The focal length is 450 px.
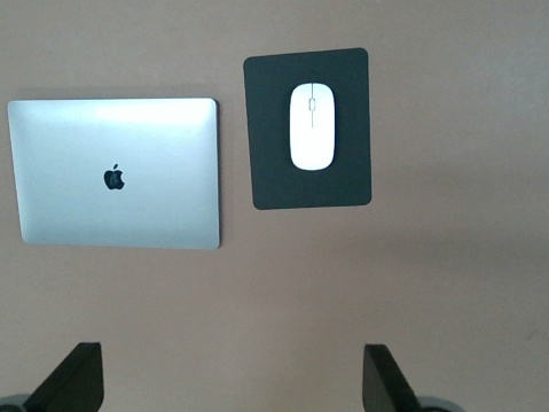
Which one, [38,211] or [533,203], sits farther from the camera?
[38,211]

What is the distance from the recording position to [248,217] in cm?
63.7

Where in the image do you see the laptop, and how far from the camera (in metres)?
(117, 176), 0.630 metres

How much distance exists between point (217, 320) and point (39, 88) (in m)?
0.425

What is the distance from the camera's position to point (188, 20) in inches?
23.01

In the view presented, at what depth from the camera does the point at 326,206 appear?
626 mm

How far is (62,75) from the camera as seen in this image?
24.06 inches

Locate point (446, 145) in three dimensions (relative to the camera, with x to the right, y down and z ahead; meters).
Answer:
(0.229, -0.081, 0.597)

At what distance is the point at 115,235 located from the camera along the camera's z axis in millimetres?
651

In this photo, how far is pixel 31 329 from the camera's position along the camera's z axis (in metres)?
0.699

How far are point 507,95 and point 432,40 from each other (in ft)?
0.396

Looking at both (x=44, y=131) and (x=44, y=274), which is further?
(x=44, y=274)

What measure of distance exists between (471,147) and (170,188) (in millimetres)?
415

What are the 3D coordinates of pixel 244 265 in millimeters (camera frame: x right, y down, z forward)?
(-44, 87, 652)

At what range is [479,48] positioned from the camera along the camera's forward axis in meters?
0.569

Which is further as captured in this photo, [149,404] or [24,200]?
[149,404]

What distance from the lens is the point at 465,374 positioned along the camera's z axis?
2.181 ft

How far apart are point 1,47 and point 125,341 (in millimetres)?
470
